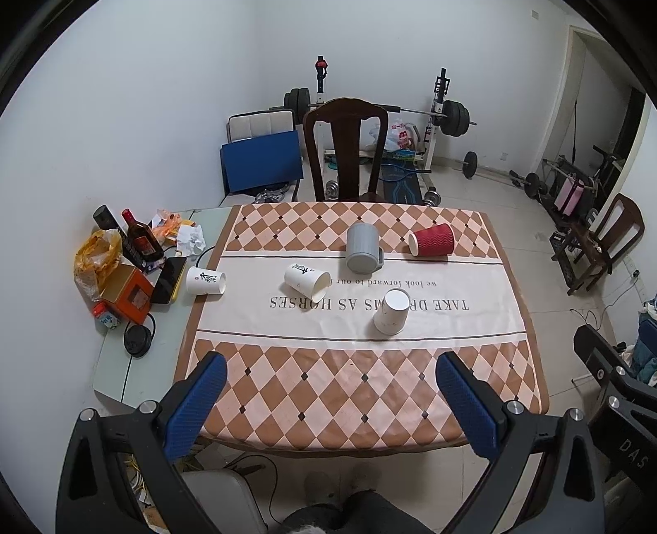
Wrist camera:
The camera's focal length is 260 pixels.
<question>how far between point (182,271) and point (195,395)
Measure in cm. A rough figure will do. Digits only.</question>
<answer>66</answer>
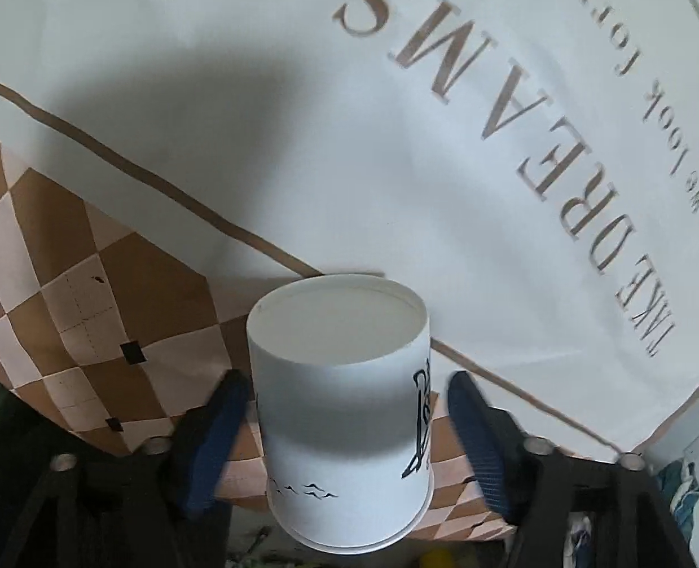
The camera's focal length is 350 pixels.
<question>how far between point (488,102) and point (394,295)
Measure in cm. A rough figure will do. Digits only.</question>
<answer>6</answer>
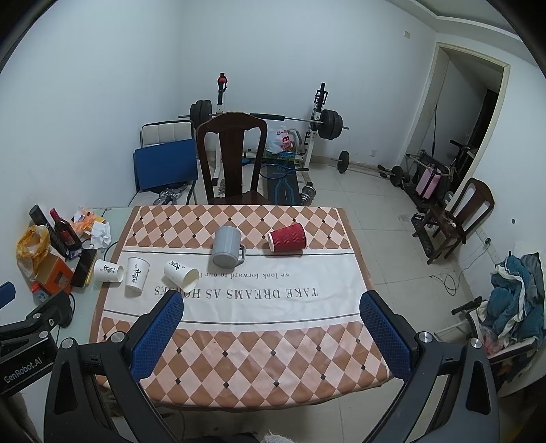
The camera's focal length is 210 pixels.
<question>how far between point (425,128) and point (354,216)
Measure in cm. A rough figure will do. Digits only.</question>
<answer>192</answer>
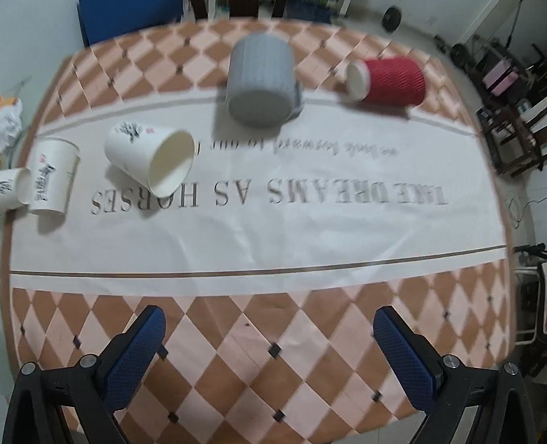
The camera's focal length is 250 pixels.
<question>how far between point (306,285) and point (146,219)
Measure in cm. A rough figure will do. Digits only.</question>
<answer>19</answer>
